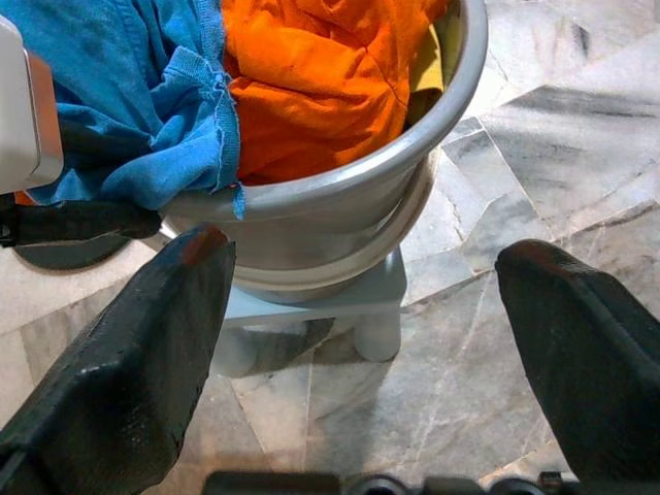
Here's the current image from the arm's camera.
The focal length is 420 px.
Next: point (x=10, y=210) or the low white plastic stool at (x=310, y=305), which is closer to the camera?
point (x=10, y=210)
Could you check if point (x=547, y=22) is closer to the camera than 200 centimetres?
yes
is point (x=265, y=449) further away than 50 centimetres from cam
yes
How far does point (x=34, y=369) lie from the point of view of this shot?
75 centimetres
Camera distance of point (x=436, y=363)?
74 centimetres
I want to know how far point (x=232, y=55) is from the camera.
24 centimetres
